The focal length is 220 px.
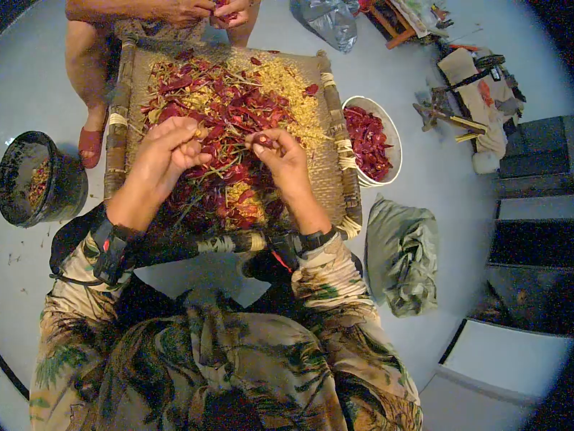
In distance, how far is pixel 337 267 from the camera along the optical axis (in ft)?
1.147

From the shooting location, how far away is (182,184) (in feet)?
1.224

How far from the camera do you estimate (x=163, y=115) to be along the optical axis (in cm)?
38.3

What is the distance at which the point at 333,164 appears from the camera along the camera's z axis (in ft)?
1.868

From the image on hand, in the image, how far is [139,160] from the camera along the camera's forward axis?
0.691 ft

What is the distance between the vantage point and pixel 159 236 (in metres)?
0.260

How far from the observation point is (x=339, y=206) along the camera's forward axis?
0.554 metres

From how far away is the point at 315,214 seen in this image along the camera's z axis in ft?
1.107

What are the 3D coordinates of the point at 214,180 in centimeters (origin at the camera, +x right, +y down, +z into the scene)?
(-15.1, -7.3, 44.0)

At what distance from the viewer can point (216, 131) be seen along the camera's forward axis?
1.370 ft
